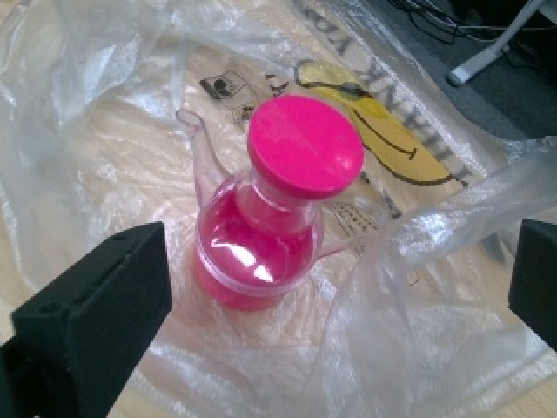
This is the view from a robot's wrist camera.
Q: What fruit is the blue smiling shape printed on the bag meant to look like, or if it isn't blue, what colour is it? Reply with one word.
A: Yellow
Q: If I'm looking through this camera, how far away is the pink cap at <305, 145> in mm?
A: 132 millimeters
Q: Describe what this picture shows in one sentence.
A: A clear container with a spout and a bright pink lid and base stands on a crumpled see-through plastic bag, with dark gripper fingers at the sides.
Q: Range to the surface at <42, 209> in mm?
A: 205 millimeters
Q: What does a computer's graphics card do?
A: It produces the images that are shown on the screen.
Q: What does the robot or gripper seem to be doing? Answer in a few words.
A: Reaching for the spouted container
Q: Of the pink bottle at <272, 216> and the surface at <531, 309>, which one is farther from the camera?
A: The pink bottle at <272, 216>
